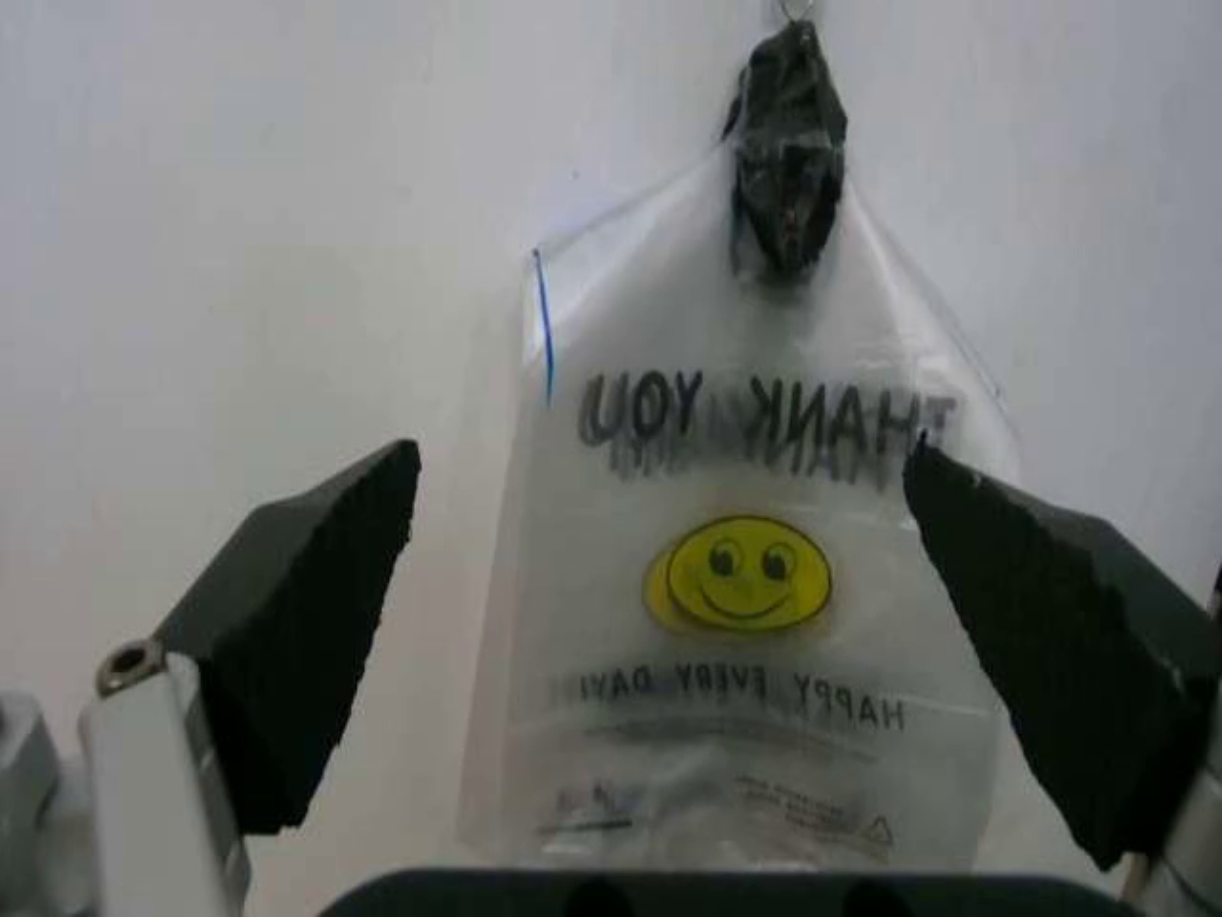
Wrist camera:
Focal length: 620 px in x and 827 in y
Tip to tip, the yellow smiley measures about 0.120 m.
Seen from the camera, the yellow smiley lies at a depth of 0.411 m.
